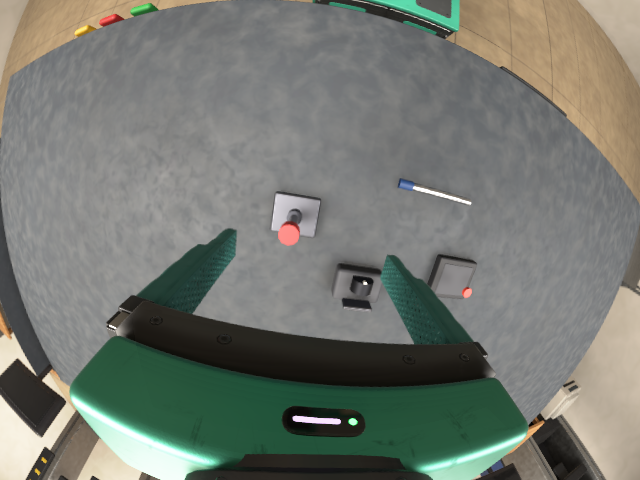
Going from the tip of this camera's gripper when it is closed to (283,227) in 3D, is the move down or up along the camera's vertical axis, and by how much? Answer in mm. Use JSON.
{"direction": "up", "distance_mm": 30}

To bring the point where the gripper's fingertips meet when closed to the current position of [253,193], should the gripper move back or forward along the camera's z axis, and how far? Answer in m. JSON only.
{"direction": "forward", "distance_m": 0.259}

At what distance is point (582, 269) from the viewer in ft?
1.857

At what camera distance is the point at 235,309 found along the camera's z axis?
0.548 meters

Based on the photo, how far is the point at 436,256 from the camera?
0.520 metres

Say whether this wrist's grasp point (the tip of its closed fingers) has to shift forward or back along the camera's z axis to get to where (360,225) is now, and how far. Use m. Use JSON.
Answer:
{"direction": "forward", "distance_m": 0.285}

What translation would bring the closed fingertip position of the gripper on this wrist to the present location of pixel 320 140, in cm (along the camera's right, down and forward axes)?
(0.9, -20.0, 23.2)

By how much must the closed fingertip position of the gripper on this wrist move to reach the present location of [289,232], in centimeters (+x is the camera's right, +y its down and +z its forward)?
(-3.5, -2.3, 13.6)

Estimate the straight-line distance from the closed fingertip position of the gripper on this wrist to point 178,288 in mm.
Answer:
122

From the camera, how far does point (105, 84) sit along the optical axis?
0.360 metres

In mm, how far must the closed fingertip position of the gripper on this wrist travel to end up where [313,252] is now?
301

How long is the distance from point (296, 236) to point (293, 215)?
95mm

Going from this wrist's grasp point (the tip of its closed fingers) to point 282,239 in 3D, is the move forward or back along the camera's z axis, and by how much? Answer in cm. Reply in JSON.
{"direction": "forward", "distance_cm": 13.9}

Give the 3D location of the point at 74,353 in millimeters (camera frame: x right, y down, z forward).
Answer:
(-1120, 518, 637)

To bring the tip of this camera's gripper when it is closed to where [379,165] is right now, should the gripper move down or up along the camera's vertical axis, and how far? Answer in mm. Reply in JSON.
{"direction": "up", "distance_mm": 158}

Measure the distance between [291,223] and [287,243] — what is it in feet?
0.095

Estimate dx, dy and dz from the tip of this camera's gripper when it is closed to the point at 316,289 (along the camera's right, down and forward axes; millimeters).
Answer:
(0, 96, 327)

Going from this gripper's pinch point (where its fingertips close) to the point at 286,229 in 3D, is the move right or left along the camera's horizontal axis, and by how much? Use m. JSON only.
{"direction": "left", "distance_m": 0.039}

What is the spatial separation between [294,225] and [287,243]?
2.7 cm

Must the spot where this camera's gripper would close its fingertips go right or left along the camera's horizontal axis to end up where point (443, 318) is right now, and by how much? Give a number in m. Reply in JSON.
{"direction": "right", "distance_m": 0.074}
